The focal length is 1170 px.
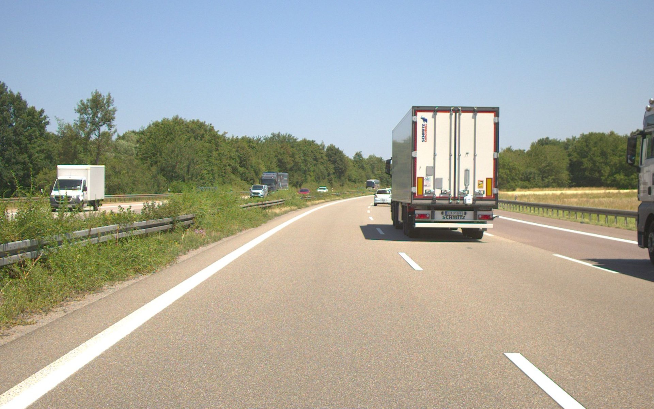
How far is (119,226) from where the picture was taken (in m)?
24.0

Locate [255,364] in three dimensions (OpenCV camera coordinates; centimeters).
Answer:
(-59, 139, 1002)

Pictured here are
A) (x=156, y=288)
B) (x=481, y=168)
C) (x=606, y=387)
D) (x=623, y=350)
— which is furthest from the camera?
(x=481, y=168)

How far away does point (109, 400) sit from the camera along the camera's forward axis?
27.5ft

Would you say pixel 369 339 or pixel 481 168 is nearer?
pixel 369 339

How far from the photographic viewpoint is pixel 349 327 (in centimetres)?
1285

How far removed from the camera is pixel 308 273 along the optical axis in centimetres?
2055

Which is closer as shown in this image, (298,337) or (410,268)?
(298,337)

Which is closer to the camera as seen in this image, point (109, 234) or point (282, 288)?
point (282, 288)

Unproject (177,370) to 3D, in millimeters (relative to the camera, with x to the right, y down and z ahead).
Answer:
(-1214, 1395, 9621)

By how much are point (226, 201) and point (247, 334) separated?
106ft

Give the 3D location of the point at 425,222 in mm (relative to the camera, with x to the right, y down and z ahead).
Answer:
(3103, 674, 36038)

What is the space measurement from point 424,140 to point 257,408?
25851mm

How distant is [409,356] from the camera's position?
10563mm

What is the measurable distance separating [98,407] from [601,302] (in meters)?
9.80

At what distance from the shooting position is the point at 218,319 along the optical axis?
1345 cm

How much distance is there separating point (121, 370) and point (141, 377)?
0.36m

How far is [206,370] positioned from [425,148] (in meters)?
24.1

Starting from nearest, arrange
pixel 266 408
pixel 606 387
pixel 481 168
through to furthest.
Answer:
1. pixel 266 408
2. pixel 606 387
3. pixel 481 168

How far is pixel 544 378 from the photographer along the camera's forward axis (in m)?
9.50

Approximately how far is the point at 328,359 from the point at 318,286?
757 centimetres

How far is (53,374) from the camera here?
9.43m

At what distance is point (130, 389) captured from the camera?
28.7 ft
